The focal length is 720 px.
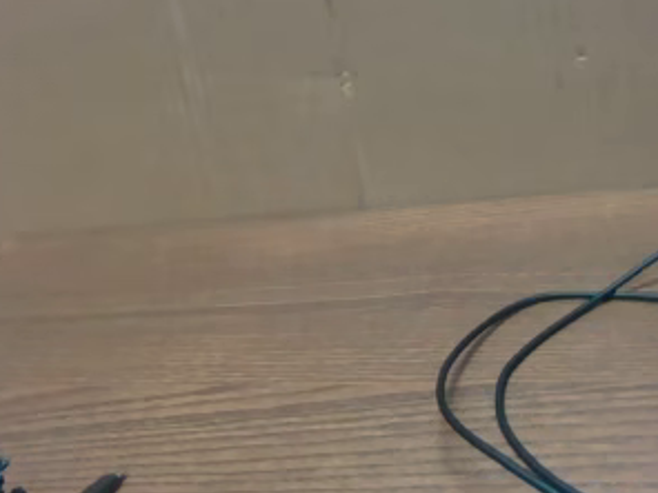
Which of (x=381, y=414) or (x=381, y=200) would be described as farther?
(x=381, y=200)

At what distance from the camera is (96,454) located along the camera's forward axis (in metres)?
0.418

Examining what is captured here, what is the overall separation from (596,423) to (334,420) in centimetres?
13.8

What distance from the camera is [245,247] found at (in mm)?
634

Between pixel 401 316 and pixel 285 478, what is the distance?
15.3 centimetres

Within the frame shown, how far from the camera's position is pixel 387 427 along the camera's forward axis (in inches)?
15.24

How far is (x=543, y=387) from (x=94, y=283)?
1.313ft

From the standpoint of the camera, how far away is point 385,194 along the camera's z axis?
652 mm

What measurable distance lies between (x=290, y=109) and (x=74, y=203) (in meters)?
0.258

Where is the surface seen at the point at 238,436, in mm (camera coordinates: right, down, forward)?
(-50, 106, 407)

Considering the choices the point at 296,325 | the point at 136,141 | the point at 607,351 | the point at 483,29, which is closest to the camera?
the point at 607,351

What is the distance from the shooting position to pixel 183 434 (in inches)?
16.50

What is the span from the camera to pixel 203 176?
2.267 feet

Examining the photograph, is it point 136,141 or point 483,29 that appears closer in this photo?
point 483,29

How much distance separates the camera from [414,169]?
0.636 meters

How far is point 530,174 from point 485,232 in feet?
0.261

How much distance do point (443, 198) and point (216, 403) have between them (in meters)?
0.297

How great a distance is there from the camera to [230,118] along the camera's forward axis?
0.659m

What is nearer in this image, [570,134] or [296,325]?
[296,325]

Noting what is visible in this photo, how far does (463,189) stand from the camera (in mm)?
632

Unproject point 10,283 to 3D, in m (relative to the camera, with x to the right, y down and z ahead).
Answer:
(-0.290, 0.033, 0.666)

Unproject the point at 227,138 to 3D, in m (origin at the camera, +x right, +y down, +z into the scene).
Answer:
(-0.093, -0.100, 0.668)

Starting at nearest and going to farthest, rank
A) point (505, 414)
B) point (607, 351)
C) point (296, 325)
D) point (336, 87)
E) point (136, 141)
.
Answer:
point (505, 414) → point (607, 351) → point (296, 325) → point (336, 87) → point (136, 141)
